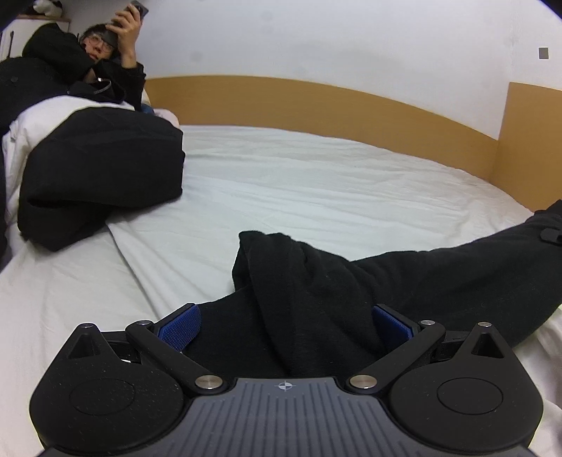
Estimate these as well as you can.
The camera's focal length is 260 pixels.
<question>What depth would a depth sensor at the camera report for the black coat at 102,169?</question>
<answer>About 10.0 inches.</answer>
<question>Along the camera's viewing axis, how much farther is the wooden headboard at 316,102 than the person at 105,53?</question>
<answer>13.5 inches.</answer>
<question>Not the pixel distance, the real one: how far is the black coat at 102,169 from the wooden headboard at 316,102?</question>
<answer>It's about 30.4 inches.</answer>
<question>Is it point 113,242 or the white bed sheet at 316,183 that's farther from the camera?</question>
<answer>My answer is the white bed sheet at 316,183.</answer>
